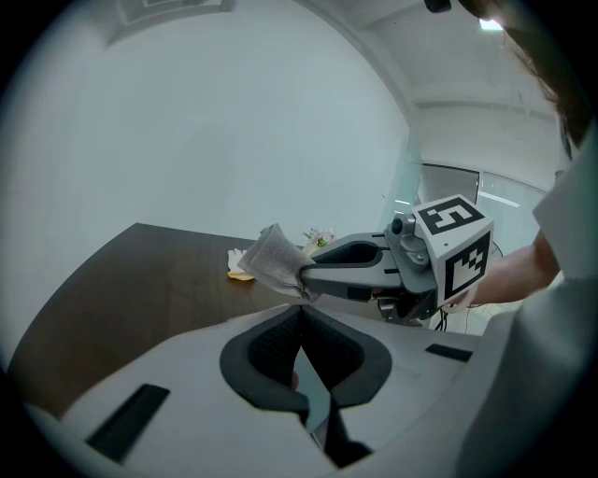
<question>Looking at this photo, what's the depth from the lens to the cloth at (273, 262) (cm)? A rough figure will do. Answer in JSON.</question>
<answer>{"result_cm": 14}</answer>
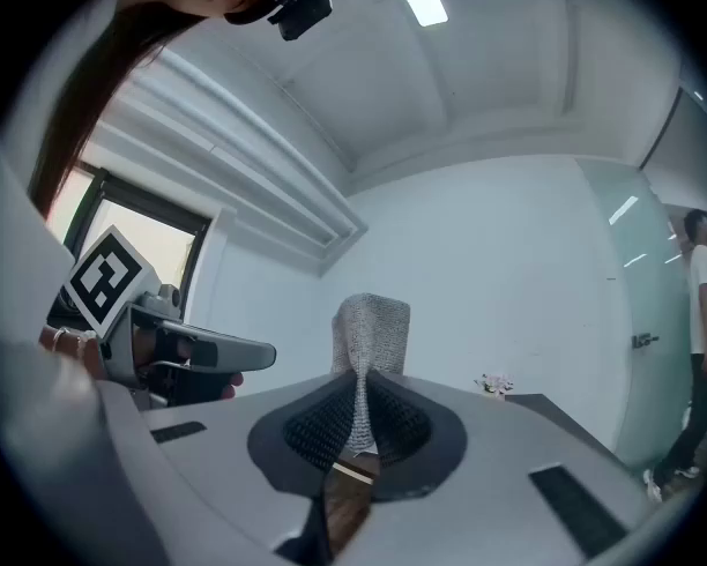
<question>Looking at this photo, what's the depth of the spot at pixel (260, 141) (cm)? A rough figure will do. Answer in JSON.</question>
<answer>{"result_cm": 84}</answer>
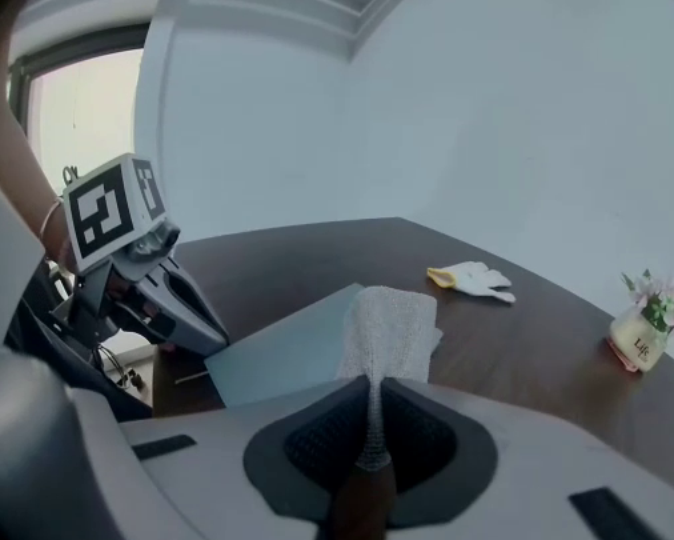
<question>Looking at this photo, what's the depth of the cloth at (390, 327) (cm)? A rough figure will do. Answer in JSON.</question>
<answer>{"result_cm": 12}</answer>
